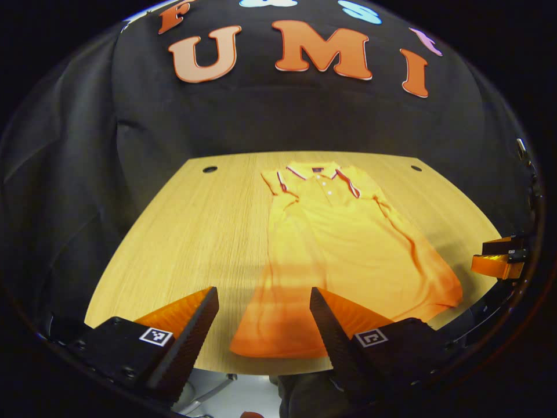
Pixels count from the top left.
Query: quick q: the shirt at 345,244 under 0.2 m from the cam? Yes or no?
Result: No
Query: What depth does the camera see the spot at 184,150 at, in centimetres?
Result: 67.1
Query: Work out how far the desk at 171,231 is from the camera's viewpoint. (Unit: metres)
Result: 0.326
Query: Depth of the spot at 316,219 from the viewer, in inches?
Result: 13.5
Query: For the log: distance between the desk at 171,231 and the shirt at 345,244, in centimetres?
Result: 32.8
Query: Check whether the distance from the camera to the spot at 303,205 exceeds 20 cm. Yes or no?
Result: Yes
